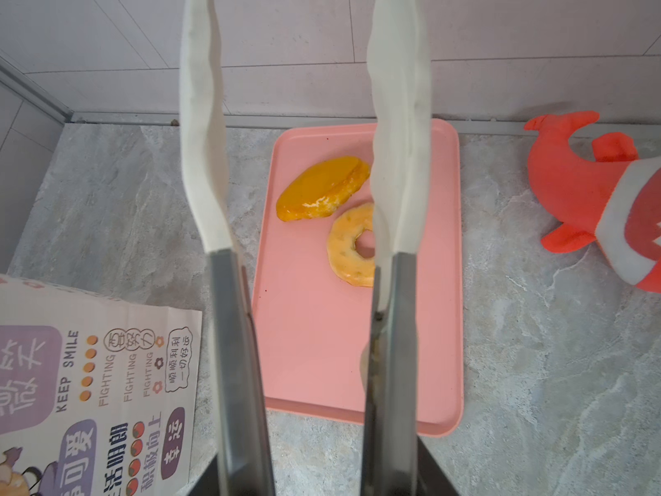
Estimate, in the real 3D scene, the distance from the spot at (267, 184) to the spot at (314, 373). Measure in mm.
272 millimetres
Do you see a long golden-brown loaf anywhere? True or false?
True
is there a pink tray here
True or false?
True
